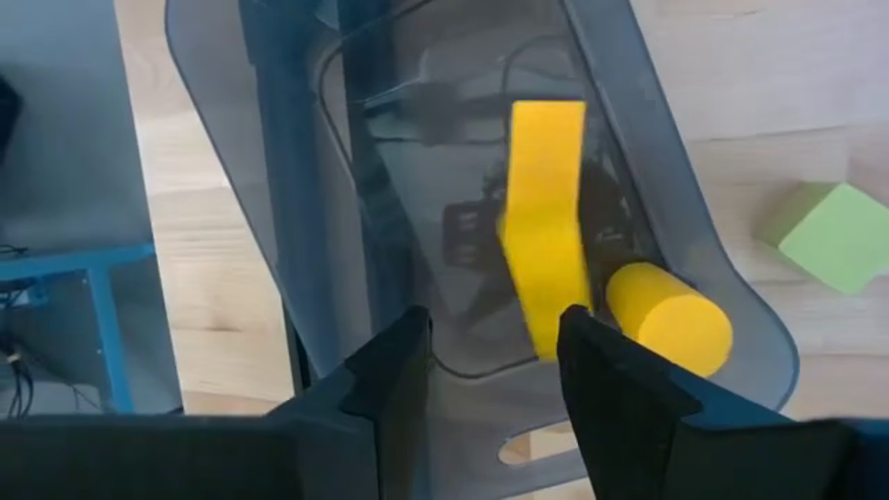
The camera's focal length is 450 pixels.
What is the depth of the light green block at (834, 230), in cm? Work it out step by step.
Physical size ~ 3.1 cm
Edges: (808, 271), (861, 191)
Size in pixels = sqrt((861 - 808)**2 + (271 - 191)**2) = 96 px
Depth = focal length * physical size / size in pixels = 450 * 3.1 / 96 = 14.5 cm
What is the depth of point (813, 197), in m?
0.167
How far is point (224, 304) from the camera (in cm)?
29.7
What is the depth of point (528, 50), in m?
0.208
